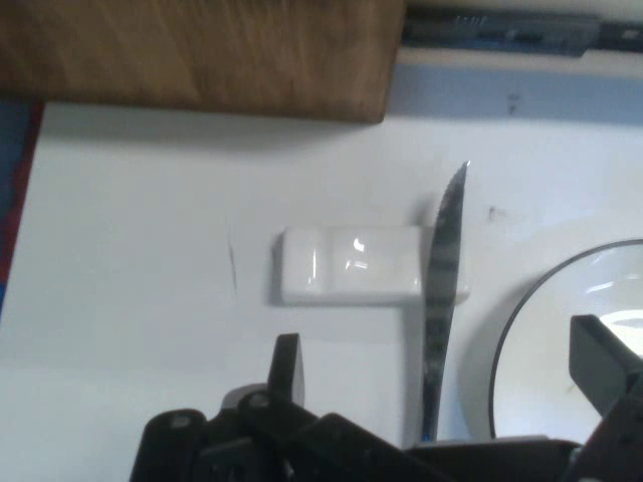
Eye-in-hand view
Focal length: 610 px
**Taking 0.7 m as the threshold, is the knife seen at 439,302 beyond it from the camera? Write 1 for yes and 0 for no.**
0

**Taking 0.15 m as the threshold, is point 601,51 beyond it from the camera? Write 1 for yes and 0 for no.**
1

**Taking 0.1 m as the threshold, is point 499,296 beyond it from the camera? Write 1 for yes and 0 for no.**
1

**Taking 0.3 m as the threshold, is point 188,87 beyond it from the camera? Write 1 for yes and 0 for no.**
1

**Taking 0.2 m as the threshold, is point 279,144 beyond it from the camera? Write 1 for yes and 0 for no.**
1

**Taking 0.2 m as the threshold, is point 625,169 beyond it from the camera? Write 1 for yes and 0 for no.**
1

**From the camera's point of view, is point 522,429 more than 0.8 m away? Write 1 for yes and 0 for no.**
0

**For the log: distance between the knife seen at 439,302 and point 499,296, in meters?**
0.04 m

